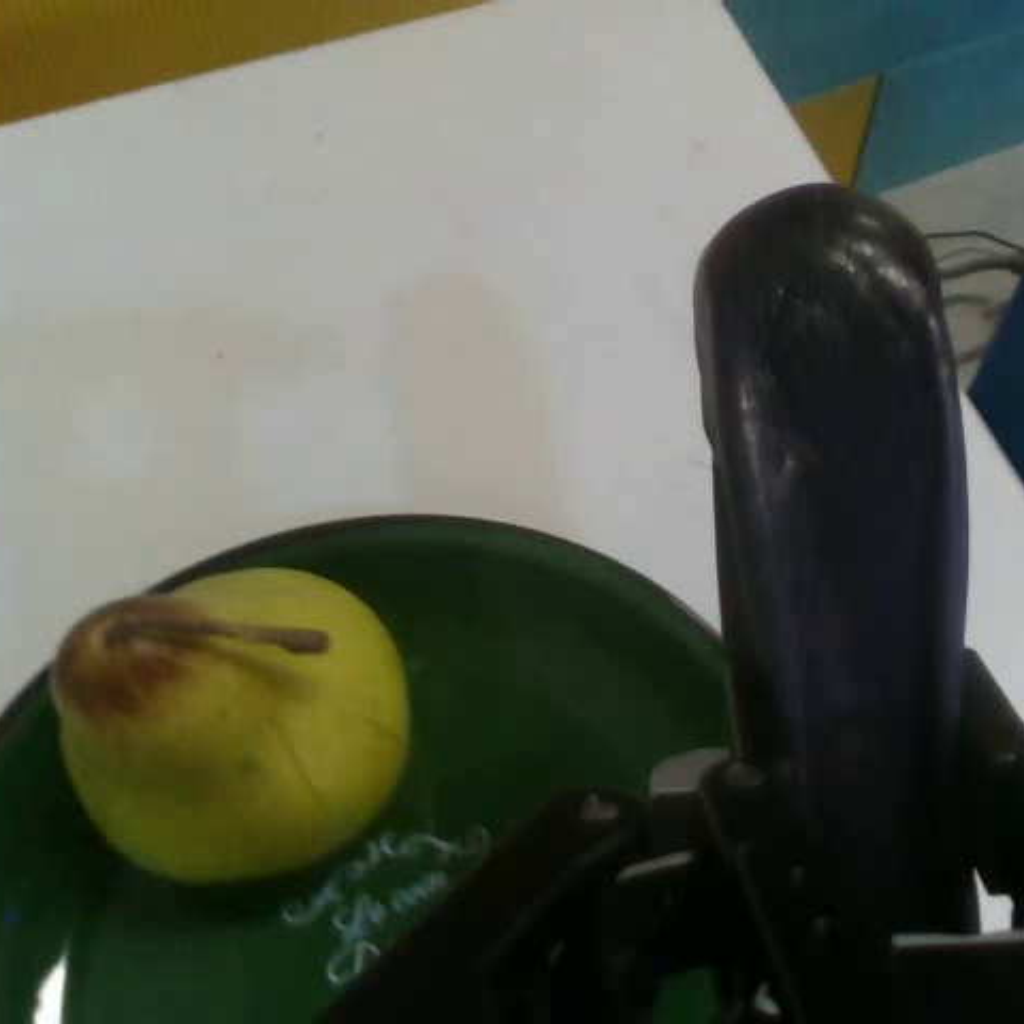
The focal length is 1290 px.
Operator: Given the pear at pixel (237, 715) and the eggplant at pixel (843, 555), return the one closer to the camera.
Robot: eggplant
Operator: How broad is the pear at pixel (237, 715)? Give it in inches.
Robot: 3.1
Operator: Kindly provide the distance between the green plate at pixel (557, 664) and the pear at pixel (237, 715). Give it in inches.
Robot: 4.0
